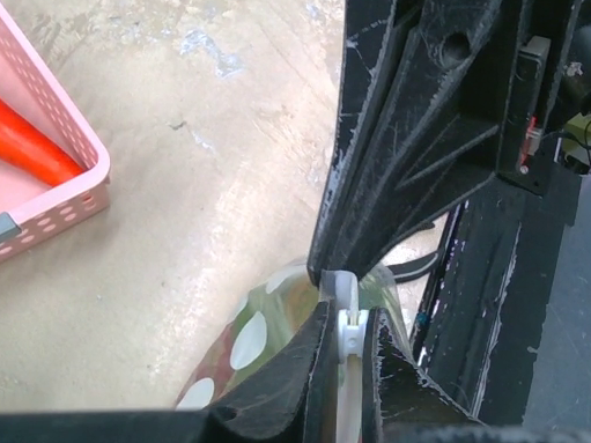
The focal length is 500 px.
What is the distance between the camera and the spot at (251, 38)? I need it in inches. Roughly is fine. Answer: Looks like 19 inches.
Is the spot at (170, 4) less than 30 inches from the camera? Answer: Yes.
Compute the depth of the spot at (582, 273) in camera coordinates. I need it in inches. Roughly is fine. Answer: The camera is 19 inches from the spot at (582, 273).
